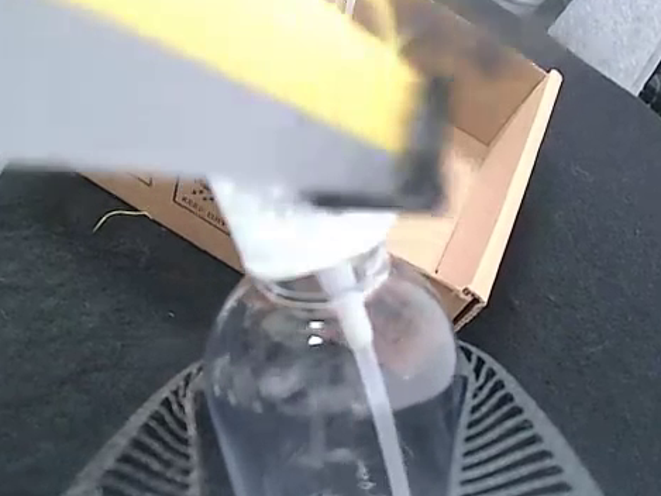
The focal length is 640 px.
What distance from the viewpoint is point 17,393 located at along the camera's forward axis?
0.18m

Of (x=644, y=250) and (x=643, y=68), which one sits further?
(x=643, y=68)

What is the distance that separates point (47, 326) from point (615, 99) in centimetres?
33.2

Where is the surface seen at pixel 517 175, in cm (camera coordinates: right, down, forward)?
(6.3, -2.5, 21.4)

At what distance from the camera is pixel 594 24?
0.41 m

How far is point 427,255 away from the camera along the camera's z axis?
0.835 feet

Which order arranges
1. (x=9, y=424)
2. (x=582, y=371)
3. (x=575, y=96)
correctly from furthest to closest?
(x=575, y=96)
(x=582, y=371)
(x=9, y=424)

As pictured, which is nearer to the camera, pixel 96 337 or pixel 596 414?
pixel 96 337

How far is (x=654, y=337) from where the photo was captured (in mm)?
277

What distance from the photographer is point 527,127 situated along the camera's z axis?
9.39 inches

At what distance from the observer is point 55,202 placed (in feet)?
0.71

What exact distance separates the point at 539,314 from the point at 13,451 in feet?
0.63

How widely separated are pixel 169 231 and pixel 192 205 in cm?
2.2

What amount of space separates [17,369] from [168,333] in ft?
0.14

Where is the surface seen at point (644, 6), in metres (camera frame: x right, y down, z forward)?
(0.195, -0.150, 0.392)

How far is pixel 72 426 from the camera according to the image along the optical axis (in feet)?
0.59

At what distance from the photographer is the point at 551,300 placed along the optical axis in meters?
0.27

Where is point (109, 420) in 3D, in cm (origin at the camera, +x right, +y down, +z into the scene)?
(-6.2, 4.9, 18.3)

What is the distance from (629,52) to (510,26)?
91 mm

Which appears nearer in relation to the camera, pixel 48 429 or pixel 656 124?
pixel 48 429

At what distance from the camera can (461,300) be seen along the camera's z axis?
0.611 ft

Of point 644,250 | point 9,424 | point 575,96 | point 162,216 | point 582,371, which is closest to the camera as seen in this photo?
point 9,424

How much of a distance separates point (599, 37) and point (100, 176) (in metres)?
0.33
